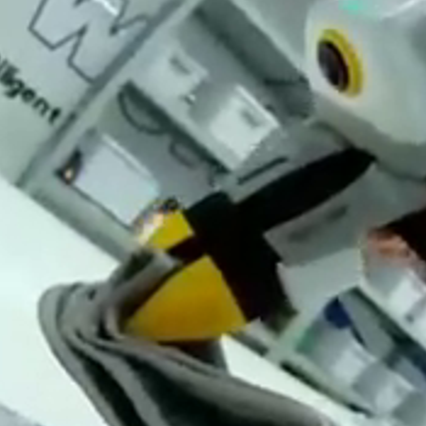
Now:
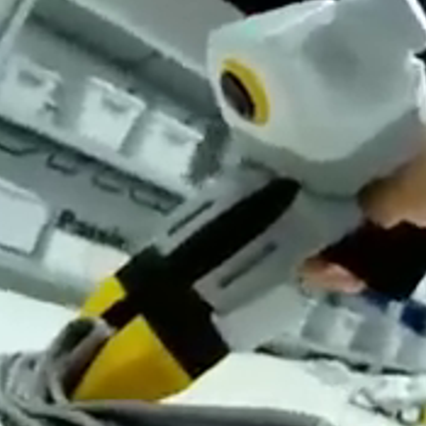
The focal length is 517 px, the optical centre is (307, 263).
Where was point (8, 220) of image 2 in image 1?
[118, 188]
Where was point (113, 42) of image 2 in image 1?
[265, 58]
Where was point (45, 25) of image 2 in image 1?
[206, 22]
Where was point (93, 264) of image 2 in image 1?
hidden
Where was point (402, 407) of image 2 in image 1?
out of view
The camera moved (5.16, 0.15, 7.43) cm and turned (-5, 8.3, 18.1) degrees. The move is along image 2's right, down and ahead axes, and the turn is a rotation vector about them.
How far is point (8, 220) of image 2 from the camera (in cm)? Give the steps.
Match in image 1: (118, 188)
Lens distortion: too large to triangulate
Estimated depth ≈ 215.4 cm
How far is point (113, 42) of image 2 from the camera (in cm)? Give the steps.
Match in image 1: (265, 58)
Lens distortion: too large to triangulate
Estimated depth ≈ 228.8 cm
